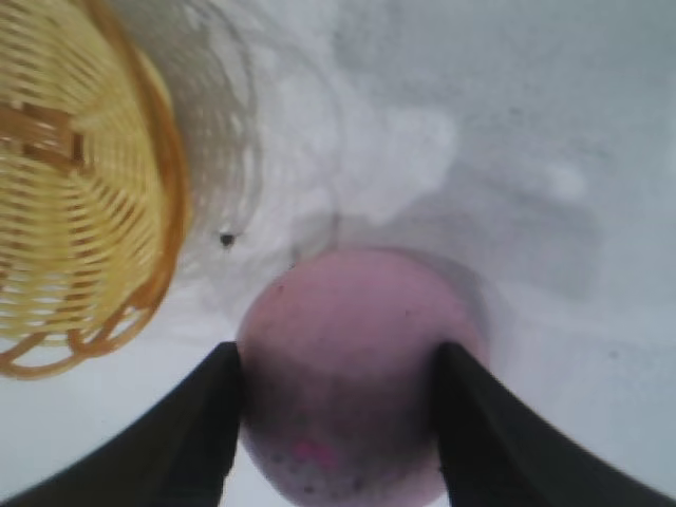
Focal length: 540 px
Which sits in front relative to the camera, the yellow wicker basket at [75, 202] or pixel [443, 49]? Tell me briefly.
Going with pixel [443, 49].
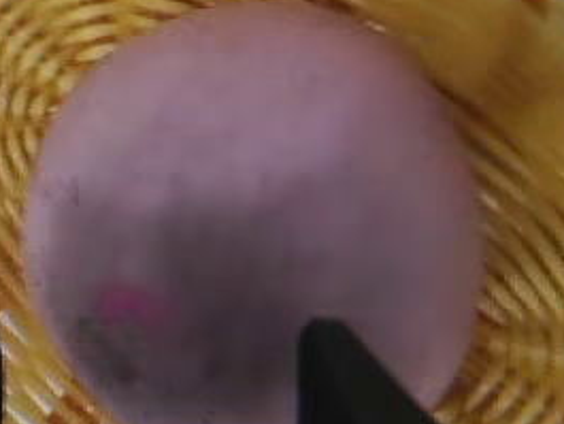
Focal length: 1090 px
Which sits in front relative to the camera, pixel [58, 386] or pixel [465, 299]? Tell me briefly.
Going with pixel [465, 299].
